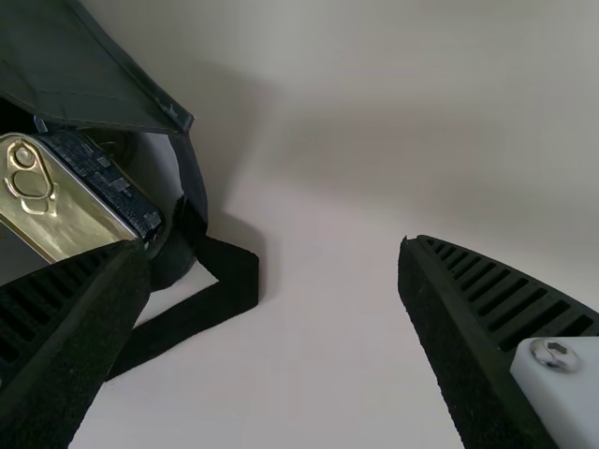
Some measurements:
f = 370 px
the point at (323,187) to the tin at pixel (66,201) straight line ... 0.149 m
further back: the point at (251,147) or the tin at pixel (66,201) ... The point at (251,147)
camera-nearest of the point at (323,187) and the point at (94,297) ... The point at (94,297)
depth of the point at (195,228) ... 0.243 m
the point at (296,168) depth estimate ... 0.231 m
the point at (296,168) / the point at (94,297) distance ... 0.162 m
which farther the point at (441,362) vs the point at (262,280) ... The point at (262,280)
